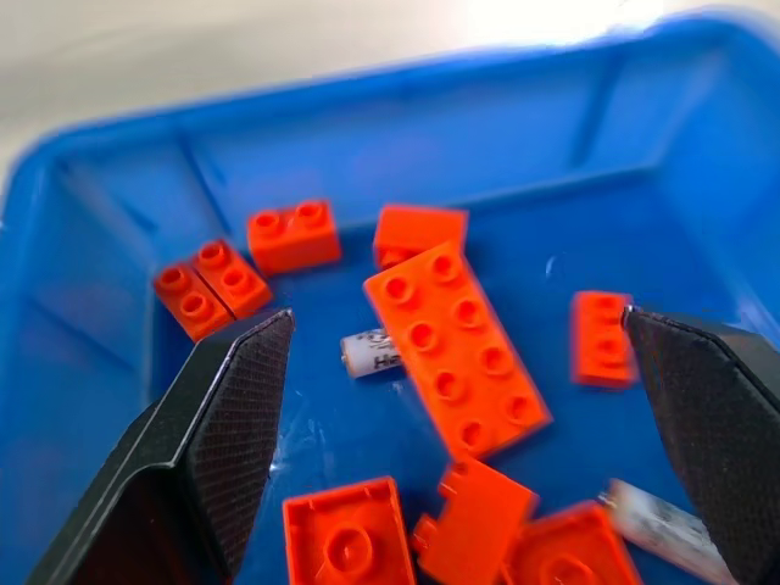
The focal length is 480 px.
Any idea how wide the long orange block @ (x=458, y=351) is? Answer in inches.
Around 1.3 in
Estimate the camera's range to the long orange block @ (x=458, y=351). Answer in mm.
Around 150 mm
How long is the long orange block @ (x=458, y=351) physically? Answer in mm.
Around 67 mm
